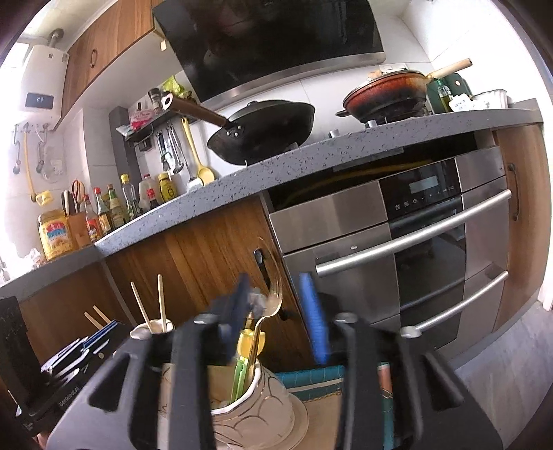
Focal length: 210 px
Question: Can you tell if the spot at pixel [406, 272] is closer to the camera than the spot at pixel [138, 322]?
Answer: yep

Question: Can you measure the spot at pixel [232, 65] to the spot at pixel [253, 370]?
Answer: 98.8 centimetres

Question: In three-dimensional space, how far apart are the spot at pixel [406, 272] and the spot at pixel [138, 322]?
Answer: 68.8 centimetres

